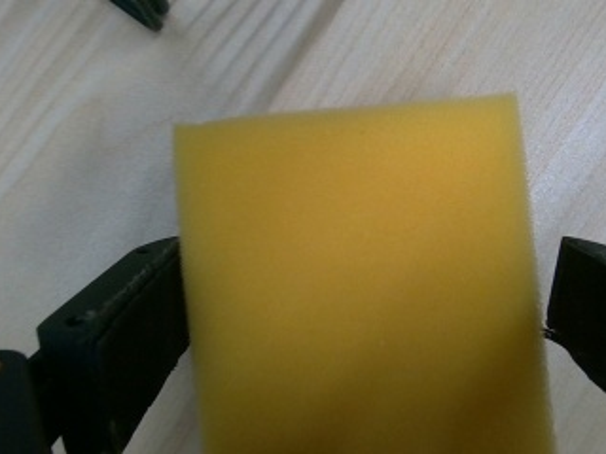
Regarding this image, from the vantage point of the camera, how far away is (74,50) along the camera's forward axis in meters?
0.11

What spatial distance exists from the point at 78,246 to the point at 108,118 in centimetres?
3.5

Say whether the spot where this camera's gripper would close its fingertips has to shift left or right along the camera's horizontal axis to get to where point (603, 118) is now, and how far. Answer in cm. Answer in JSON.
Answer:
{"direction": "right", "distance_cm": 6.4}

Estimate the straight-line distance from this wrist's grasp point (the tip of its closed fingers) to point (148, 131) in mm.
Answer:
68

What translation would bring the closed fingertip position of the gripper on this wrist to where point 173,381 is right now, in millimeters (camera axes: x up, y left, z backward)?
(-34, 53, 0)

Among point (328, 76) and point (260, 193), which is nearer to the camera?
point (260, 193)

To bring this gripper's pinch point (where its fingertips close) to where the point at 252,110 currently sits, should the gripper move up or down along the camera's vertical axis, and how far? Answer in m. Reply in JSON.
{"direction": "up", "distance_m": 0.039}

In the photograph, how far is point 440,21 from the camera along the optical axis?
10.9 cm

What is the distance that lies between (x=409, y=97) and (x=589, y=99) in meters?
0.05

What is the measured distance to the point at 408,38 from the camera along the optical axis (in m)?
0.11

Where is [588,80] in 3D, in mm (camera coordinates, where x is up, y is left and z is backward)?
(40, -78, -106)

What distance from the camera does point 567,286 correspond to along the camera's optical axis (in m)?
0.08

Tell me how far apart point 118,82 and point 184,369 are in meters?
0.08

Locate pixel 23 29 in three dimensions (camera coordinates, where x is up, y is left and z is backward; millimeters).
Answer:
(53, 74, -115)

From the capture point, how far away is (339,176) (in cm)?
7.5

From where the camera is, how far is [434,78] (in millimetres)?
109

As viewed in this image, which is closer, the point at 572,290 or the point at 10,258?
the point at 572,290

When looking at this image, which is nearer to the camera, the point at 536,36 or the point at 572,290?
the point at 572,290

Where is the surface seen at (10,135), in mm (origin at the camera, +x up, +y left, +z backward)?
(24, 77, -115)

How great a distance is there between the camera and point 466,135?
83 mm

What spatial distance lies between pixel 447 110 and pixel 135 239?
8.5cm

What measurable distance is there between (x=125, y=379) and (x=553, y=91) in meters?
0.12

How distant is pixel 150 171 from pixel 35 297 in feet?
0.15

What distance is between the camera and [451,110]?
0.269ft

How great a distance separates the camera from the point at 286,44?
0.11 m
